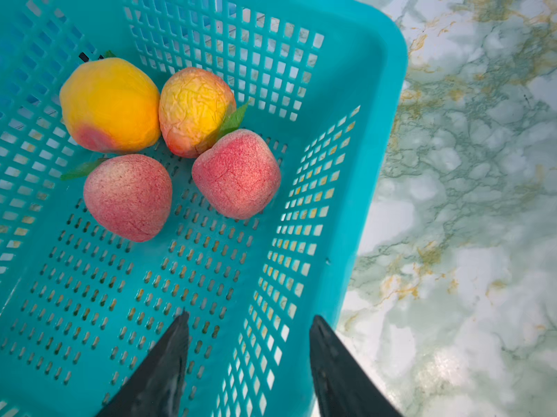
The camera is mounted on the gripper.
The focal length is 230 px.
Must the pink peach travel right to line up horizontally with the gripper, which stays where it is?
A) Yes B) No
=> A
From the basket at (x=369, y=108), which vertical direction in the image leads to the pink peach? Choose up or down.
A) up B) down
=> B
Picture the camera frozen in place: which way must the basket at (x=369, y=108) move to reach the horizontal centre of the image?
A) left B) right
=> A
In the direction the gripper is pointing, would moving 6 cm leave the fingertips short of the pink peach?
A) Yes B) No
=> A
